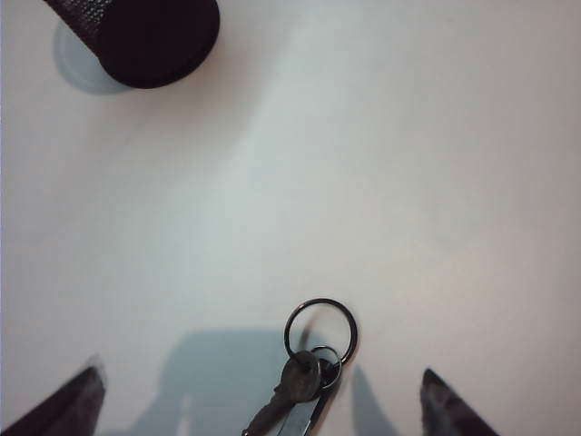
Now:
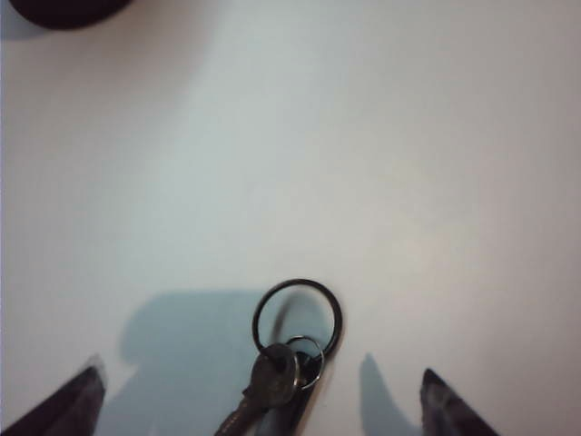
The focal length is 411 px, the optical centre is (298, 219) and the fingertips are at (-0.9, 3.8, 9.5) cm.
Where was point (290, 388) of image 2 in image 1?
[313, 387]
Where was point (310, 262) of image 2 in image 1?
[334, 283]
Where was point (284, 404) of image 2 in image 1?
[308, 400]
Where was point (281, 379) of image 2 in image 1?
[306, 379]
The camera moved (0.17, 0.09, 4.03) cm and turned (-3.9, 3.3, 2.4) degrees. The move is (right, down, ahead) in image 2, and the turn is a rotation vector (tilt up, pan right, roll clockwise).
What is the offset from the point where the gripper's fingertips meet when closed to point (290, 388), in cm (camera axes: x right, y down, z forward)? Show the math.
Match in image 1: (313, 387)
Lens distortion: small
Corrected for the turn = (313, 387) rotated by (3.9, -3.3, -2.4) degrees = (296, 355)
Disparity in y = 355 − 388 = -33 px
Pixels from centre = 355 − 219 = 136 px
Depth = (focal length × move down − pixels from centre × move ahead) ÷ disparity = (411 × 0.09 − 136 × 4.03) ÷ (-33) = (36.99 − 548.08) ÷ (-33) = -511.09 ÷ (-33) = 15.5 cm
Right of the camera = (x − centre x) × depth ÷ focal length = (290 − 298) × 15.5 ÷ 411 = -0.3 cm
Down from the camera = (y − centre y) × depth ÷ focal length = (388 − 219) × 15.5 ÷ 411 = 6.4 cm
Offset = (right, down, depth) − fingertips = (-0.3, 6.4, 15.5) − (-0.9, 3.8, 9.5) = (0.6, 2.6, 6.0) cm
Would closing now pinch that exact spot? no
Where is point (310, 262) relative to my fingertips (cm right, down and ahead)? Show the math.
Match in image 1: (334, 283)
Lens distortion: small
Corrected for the turn = (334, 283) rotated by (3.9, -3.3, -2.4) degrees = (312, 253)
Disparity in y = 253 − 262 = -9 px, too small to triangulate
Depth ≈ 17.1 cm
Right of the camera = (x − centre x) × depth ÷ focal length = (310 − 298) × 17.1 ÷ 411 = 0.5 cm
Down from the camera = (y − centre y) × depth ÷ focal length = (262 − 219) × 17.1 ÷ 411 = 1.8 cm
Offset = (right, down, depth) − fingertips = (0.5, 1.8, 17.1) − (-0.9, 3.8, 9.5) = (1.4, -2.0, 7.6) cm
Would closing now pinch that exact spot? no
